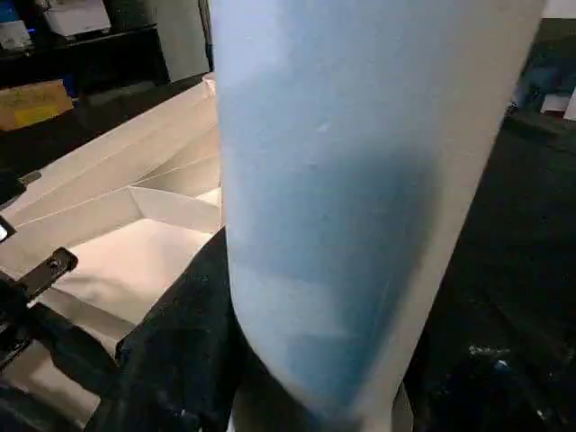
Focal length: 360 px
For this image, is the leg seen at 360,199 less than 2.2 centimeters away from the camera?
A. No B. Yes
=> A
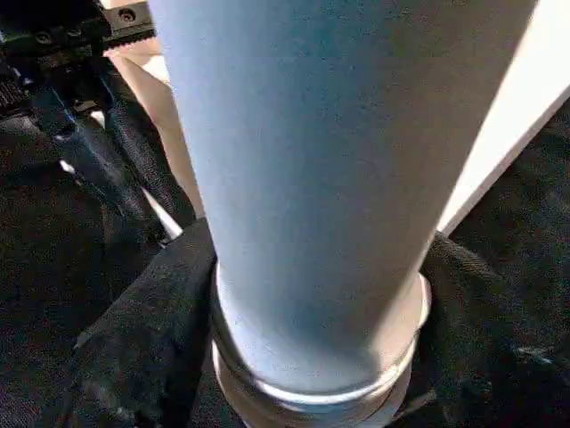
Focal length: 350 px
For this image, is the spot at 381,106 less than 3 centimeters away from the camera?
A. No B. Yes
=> A
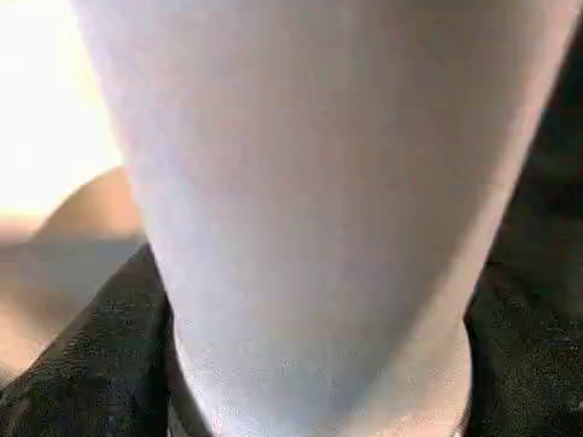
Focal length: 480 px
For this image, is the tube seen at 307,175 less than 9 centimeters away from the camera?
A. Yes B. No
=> A
